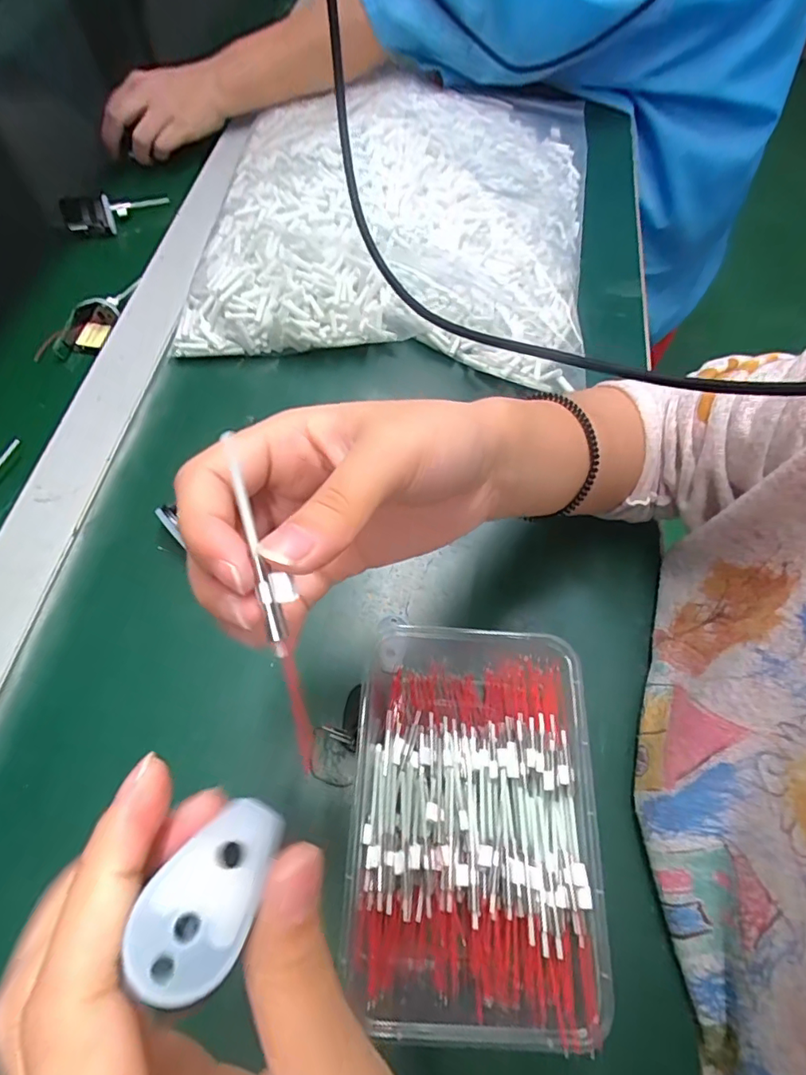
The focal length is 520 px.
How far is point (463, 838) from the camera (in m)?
0.238
